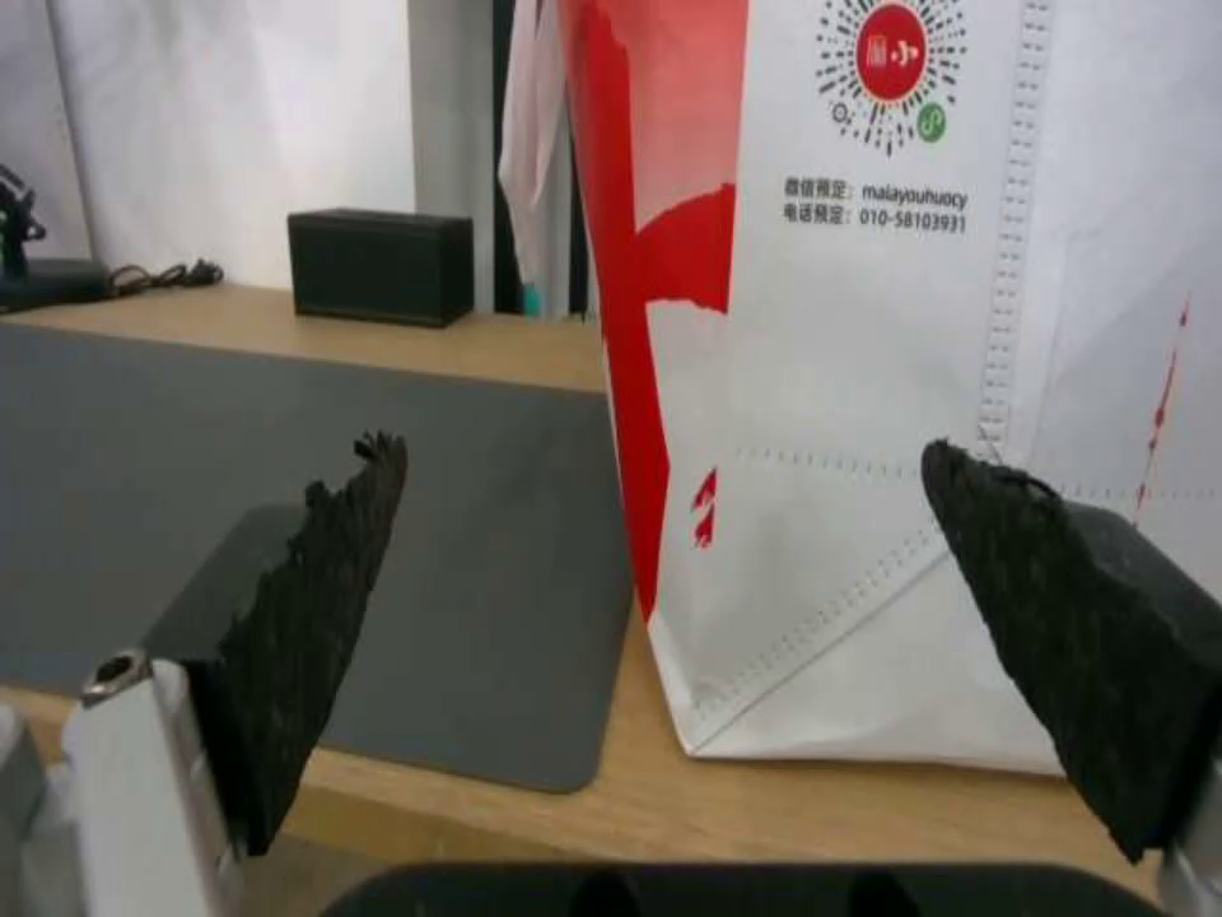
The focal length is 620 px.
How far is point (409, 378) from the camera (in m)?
0.62
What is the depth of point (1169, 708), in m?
0.07
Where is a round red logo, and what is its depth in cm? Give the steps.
Position in the image: (889, 42)
Edges: (857, 52), (926, 52)
Apparent size = 926 - 857 = 69 px
Actual size ≈ 2.1 cm
Depth = focal length * actual size / apparent size = 620 * 2.1 / 69 = 18.9 cm
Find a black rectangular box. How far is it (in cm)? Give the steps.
Position in the image: (401, 269)
Edges: (292, 259), (472, 274)
Apparent size = sqrt((472 - 292)^2 + (274 - 259)^2) = 181 px
Actual size ≈ 22.4 cm
Depth = focal length * actual size / apparent size = 620 * 22.4 / 181 = 76.7 cm
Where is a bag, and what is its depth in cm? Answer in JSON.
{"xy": [892, 224], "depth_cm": 19.7}
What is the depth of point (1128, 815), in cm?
7.9
